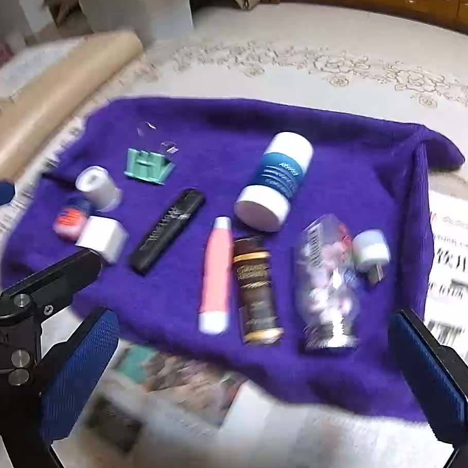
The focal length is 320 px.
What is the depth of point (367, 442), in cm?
14.8
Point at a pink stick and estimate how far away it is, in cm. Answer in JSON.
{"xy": [216, 274], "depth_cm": 20.8}
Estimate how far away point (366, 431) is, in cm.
15.2
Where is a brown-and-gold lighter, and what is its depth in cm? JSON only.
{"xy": [256, 288], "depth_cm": 20.1}
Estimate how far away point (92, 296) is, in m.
0.19
